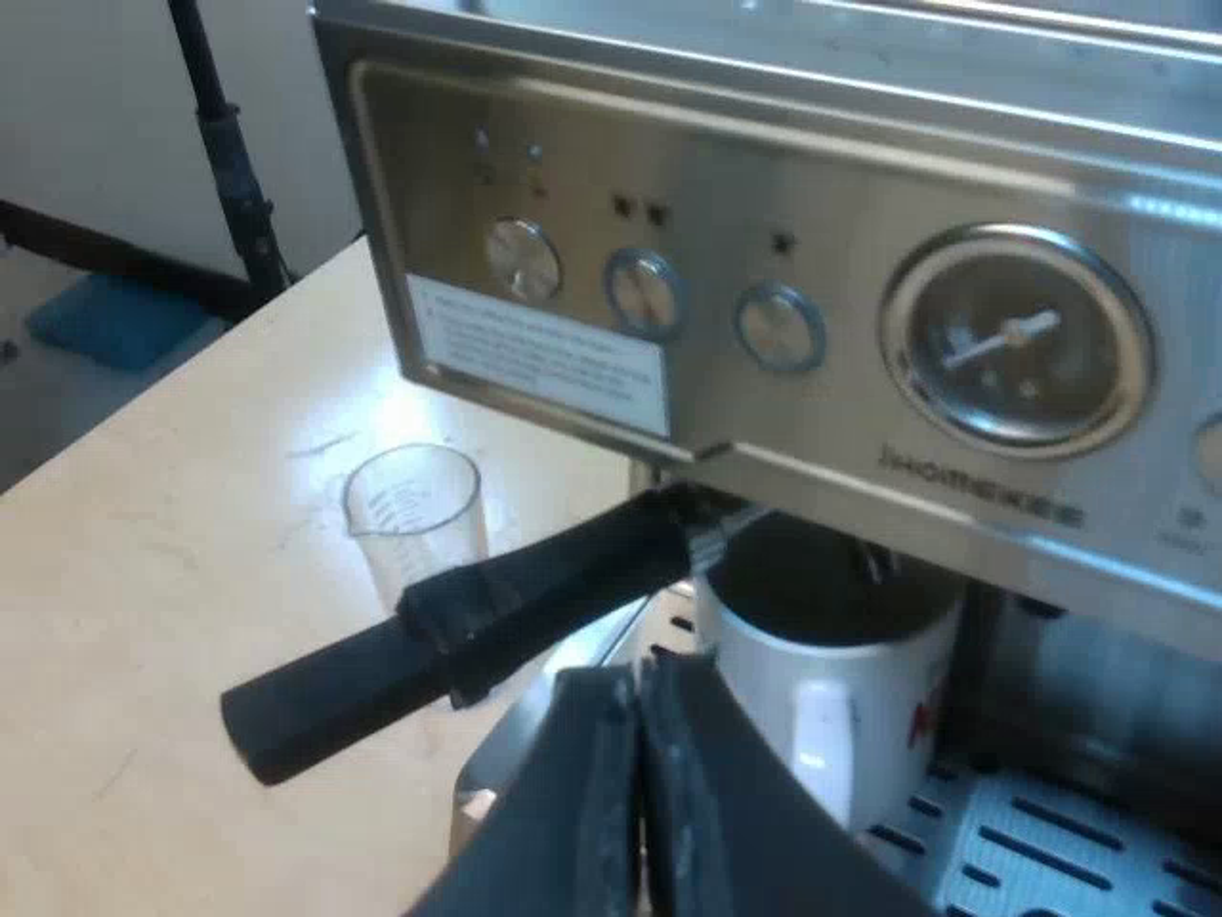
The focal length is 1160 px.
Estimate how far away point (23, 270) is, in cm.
227.4
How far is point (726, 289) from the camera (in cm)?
23.1
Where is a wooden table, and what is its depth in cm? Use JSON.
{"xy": [191, 516], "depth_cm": 60.8}
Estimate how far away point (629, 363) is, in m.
0.26
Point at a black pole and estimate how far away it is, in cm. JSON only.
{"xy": [230, 153], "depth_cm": 118.2}
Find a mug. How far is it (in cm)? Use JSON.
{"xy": [821, 669], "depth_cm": 32.9}
